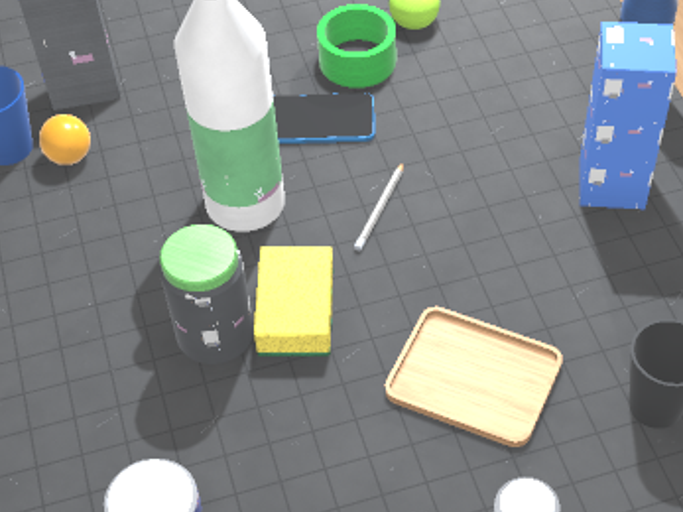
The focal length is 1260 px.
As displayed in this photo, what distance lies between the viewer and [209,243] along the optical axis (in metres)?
1.197

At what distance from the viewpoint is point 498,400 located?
4.026 feet

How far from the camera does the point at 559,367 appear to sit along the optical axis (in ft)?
4.077

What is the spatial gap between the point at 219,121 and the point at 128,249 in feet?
0.675

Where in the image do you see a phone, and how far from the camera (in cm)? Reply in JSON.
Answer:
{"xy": [325, 119], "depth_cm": 147.2}

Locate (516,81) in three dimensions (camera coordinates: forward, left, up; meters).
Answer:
(1.510, -0.210, 0.208)

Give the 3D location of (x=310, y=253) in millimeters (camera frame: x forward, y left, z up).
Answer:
(1307, 32, 3)

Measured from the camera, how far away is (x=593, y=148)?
1.312 metres

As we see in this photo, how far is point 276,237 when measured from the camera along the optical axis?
1374 mm

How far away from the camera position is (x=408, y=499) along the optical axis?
116.7 centimetres

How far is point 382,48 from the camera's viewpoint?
1.485m

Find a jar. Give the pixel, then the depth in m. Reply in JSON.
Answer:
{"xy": [207, 294], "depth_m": 1.181}

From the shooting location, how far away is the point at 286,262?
130.0 cm
